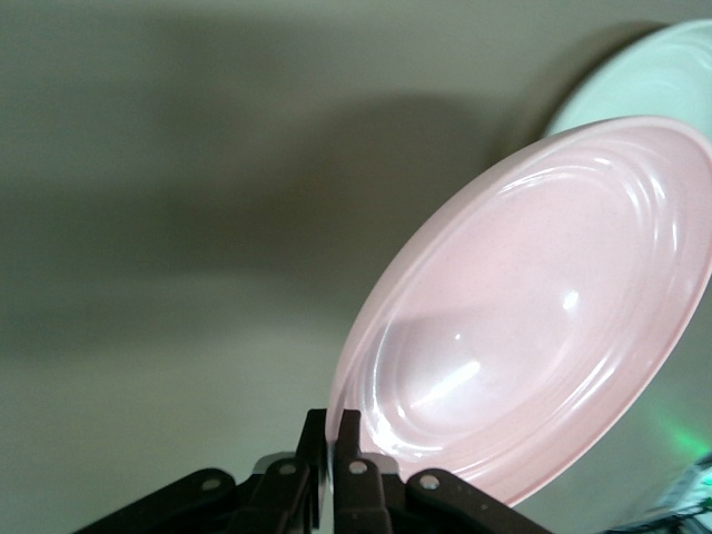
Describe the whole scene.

A black gripper pinches the edge of a tilted, glossy pink plate over a plain greyish surface. Part of a pale green dish shows at the upper right, and soft shadows fall across the surface. A green glow and part of another object appear at the lower right.

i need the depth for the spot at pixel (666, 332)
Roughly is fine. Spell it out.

two hundred one millimetres

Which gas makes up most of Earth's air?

Nitrogen

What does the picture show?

A black robotic gripper holds a shiny pink plate by its rim above a pale surface, with a pale green dish partly visible behind it.

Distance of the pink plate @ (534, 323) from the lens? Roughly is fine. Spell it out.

one hundred eighty-one millimetres

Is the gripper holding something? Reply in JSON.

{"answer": "yes"}

